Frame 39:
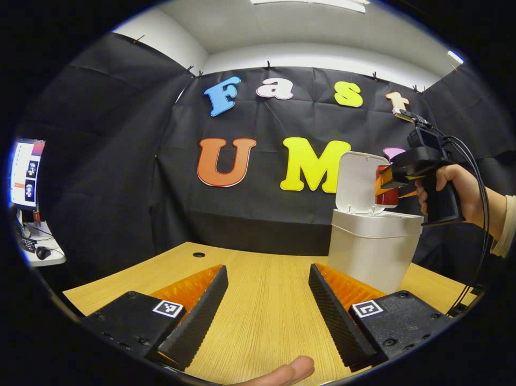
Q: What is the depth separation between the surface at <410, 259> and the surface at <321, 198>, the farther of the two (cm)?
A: 49.7 cm farther.
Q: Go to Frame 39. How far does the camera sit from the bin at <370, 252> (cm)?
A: 23.6 cm or so.
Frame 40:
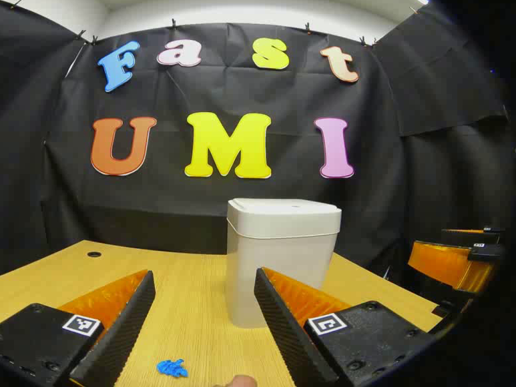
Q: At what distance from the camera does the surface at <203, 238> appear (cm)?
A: 74.5 cm.
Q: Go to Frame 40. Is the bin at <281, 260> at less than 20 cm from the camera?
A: no
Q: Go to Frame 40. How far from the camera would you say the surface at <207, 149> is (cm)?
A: Roughly 77.6 cm from the viewpoint.
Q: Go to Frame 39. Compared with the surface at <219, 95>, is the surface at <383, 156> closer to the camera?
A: yes
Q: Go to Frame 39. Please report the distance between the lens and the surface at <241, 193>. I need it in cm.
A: That's 76.8 cm.
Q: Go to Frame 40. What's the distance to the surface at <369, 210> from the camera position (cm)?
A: Close to 87.9 cm.
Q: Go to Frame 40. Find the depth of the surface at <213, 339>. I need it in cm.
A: I'd say 29.2 cm.
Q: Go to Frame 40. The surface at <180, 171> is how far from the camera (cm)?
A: It's about 74.8 cm away.
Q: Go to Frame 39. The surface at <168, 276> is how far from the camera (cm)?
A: Maybe 39.6 cm.
